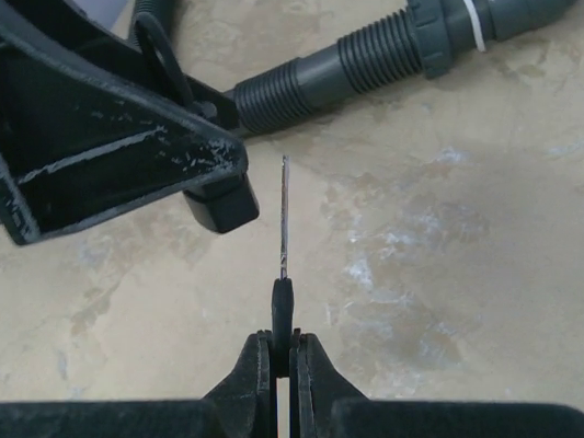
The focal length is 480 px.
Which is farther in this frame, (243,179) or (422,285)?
(422,285)

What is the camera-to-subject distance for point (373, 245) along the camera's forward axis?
337mm

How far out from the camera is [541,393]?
25.0 centimetres

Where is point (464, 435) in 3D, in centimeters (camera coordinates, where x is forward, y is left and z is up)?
(3.2, -1.2, -1.5)

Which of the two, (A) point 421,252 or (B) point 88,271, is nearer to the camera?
(A) point 421,252

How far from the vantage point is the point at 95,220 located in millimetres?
168

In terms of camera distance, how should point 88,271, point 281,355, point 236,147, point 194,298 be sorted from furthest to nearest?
1. point 88,271
2. point 194,298
3. point 236,147
4. point 281,355

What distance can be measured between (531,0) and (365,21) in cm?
15.6

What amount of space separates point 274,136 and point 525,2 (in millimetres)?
216

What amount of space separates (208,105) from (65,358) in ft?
1.221

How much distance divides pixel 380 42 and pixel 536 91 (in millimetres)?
111

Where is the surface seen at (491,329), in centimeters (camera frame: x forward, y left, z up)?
(27.6, -11.7, -6.5)

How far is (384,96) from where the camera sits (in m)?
0.386

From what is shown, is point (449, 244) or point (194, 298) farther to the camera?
point (194, 298)

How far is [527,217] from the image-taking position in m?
0.291

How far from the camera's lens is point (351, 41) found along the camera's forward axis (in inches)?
14.05

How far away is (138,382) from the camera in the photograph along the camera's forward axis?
1.312 ft

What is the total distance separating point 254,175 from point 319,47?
137 millimetres

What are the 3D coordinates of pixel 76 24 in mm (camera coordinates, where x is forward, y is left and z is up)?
(207, 93, 84)

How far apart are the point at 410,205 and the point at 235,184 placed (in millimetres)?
174

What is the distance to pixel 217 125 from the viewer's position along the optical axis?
7.73 inches

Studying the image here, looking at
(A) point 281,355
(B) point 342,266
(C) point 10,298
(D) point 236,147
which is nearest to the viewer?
(A) point 281,355

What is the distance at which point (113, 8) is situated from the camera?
71.4 cm
